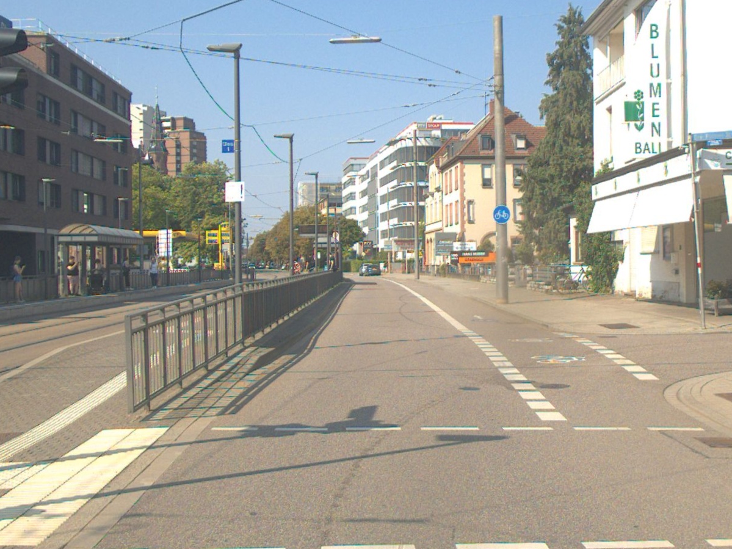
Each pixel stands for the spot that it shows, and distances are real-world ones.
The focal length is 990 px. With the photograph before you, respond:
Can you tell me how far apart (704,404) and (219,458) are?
213 inches

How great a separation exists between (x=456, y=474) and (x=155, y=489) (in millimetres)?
2091

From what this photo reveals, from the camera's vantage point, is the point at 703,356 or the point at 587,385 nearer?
the point at 587,385

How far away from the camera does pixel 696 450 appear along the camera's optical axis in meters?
7.89

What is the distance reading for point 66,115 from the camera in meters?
75.2

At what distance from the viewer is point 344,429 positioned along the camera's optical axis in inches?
356

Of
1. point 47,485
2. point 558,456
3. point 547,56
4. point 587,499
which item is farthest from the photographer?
point 547,56

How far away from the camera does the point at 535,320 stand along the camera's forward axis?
24162 millimetres

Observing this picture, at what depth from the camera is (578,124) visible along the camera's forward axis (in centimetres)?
5790

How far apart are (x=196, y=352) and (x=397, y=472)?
205 inches

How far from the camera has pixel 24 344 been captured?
21.5 meters

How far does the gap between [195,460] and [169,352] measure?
10.2 ft

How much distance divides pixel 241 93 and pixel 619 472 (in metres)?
10.6

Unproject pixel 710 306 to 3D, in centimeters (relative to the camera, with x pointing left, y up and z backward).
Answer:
(-799, -71, -2252)

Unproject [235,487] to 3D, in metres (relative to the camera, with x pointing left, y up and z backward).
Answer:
(0.89, -1.38, -6.82)

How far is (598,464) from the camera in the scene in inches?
296

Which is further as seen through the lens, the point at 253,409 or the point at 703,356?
the point at 703,356

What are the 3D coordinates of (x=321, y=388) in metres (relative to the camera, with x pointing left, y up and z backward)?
(0.53, -1.28, -11.68)

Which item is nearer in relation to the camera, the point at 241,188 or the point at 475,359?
the point at 475,359

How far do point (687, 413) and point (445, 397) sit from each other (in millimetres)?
2592

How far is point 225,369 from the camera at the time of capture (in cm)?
1304

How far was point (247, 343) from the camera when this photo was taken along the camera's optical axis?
1614 cm

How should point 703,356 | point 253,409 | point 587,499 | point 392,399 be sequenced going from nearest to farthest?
point 587,499 < point 253,409 < point 392,399 < point 703,356
